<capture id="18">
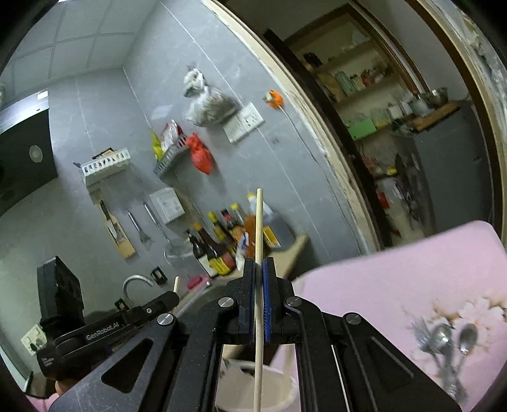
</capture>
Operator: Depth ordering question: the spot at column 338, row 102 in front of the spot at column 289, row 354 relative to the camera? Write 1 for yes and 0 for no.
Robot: 0
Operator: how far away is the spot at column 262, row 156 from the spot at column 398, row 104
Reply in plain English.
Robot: The distance is about 1500 millimeters.
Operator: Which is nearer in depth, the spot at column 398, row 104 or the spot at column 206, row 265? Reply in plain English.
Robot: Going with the spot at column 206, row 265.
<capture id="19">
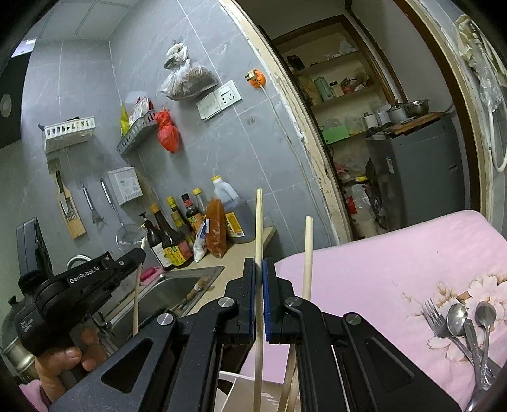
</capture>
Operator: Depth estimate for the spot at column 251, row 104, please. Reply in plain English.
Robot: Its depth is about 576 millimeters.
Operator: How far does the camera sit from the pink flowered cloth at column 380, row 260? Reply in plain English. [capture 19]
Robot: 289 millimeters or so.
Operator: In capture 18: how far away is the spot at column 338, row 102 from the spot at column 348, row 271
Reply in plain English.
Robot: Just about 1730 millimeters.
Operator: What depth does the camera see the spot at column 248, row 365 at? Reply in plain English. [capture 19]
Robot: Around 231 millimeters.
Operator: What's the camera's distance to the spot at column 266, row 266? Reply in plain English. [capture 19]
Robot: Maybe 112 millimeters.
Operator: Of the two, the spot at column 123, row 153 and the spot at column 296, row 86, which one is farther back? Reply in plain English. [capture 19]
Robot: That would be the spot at column 123, row 153.
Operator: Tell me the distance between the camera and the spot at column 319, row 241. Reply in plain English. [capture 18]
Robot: It's roughly 754 millimeters from the lens.
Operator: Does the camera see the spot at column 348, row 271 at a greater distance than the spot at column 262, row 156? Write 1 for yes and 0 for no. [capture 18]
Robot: 0
